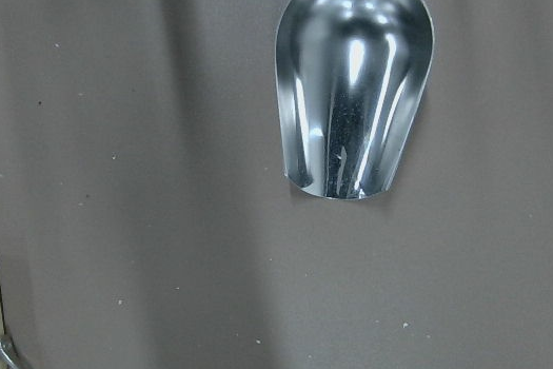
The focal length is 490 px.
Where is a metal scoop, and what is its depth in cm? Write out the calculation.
Position in the image: (355, 92)
Endpoints: (275, 61), (431, 61)
Span in the image = 431 − 275 = 156 px
Physical span ≈ 9.7 cm
Depth = focal length × physical span ÷ span in the image = 490 × 9.7 ÷ 156 = 30.5 cm
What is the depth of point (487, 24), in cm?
33.2
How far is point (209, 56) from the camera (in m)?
0.342
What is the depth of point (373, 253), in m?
0.337
